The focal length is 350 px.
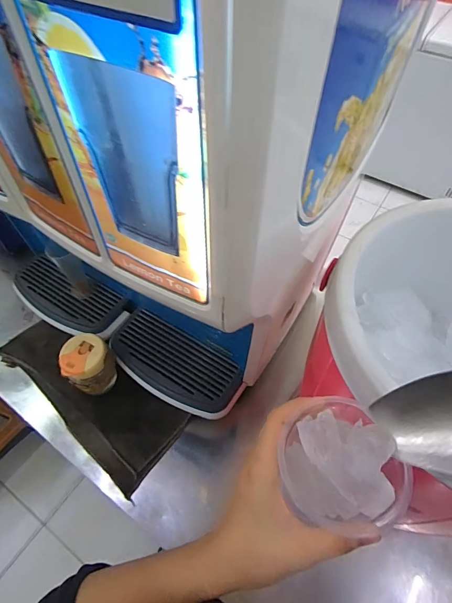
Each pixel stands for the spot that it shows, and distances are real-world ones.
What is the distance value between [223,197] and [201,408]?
45.5 cm

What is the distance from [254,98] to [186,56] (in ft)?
0.118

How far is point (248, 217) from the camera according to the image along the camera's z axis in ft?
0.715

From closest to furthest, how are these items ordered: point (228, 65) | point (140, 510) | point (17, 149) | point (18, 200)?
point (228, 65), point (17, 149), point (18, 200), point (140, 510)

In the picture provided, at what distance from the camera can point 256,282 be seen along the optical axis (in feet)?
0.921

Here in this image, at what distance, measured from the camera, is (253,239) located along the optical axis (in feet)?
0.771

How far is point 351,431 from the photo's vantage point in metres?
0.243

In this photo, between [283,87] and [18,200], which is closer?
[283,87]

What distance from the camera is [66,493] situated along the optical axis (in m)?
1.344

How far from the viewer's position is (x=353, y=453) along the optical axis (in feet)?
0.755

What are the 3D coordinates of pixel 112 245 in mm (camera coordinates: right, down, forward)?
(-104, -51, 319)

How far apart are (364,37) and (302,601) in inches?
26.26

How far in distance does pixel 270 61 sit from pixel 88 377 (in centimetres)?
54.7

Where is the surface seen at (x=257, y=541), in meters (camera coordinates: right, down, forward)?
(0.020, 0.156, 0.226)

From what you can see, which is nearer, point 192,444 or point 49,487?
point 192,444

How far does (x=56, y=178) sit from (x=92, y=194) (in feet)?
0.131

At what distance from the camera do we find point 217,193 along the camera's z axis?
202 mm

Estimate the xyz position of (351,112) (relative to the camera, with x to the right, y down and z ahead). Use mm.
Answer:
(100, -150, 276)

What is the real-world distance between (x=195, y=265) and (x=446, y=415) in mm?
208

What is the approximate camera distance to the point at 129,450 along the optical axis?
614 mm

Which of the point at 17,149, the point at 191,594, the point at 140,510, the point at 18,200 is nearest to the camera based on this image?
the point at 191,594

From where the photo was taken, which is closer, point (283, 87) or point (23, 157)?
point (283, 87)

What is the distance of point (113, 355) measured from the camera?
0.619 metres
